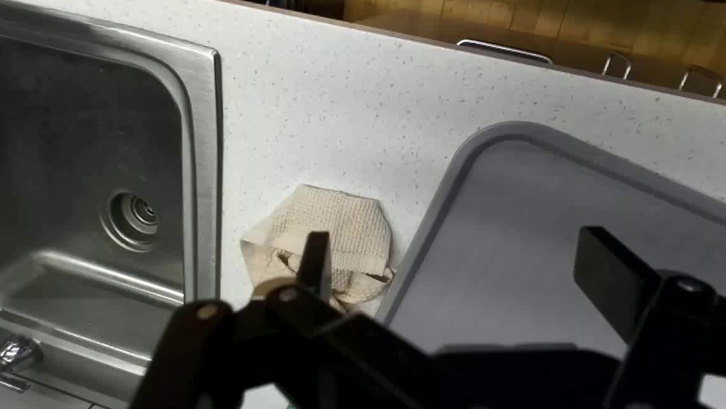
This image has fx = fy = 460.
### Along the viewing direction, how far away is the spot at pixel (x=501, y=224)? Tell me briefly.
In camera coordinates, the spot at pixel (x=501, y=224) has a depth of 43.5 centimeters.

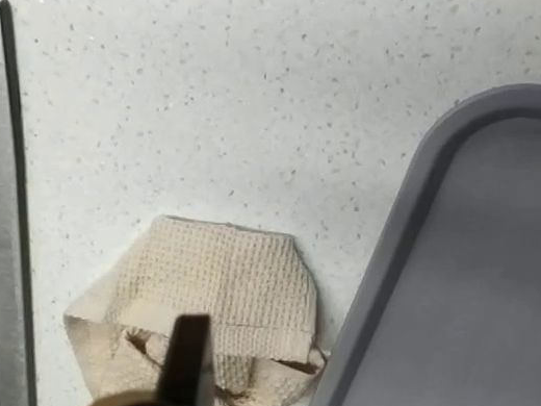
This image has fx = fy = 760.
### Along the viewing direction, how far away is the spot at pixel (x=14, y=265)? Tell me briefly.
In camera coordinates, the spot at pixel (x=14, y=265) has a depth of 49.9 centimeters.

